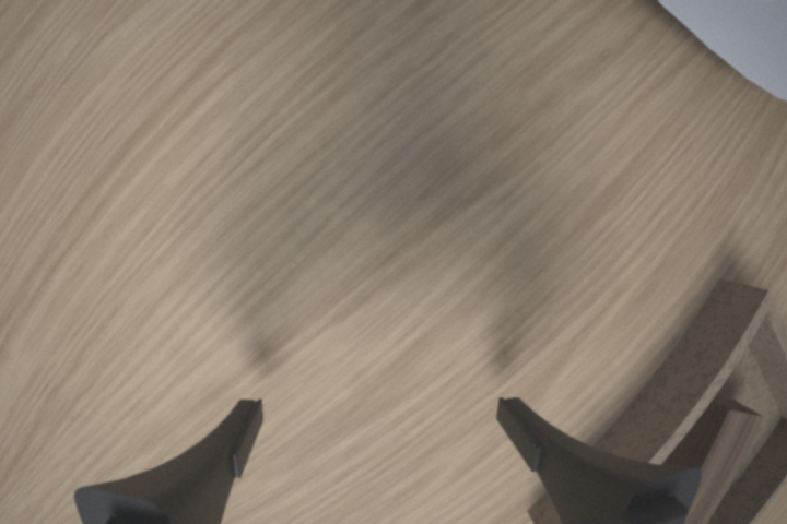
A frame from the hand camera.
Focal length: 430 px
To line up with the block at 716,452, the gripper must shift right.
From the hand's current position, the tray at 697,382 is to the right.
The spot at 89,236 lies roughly 12 cm from the fingertips.
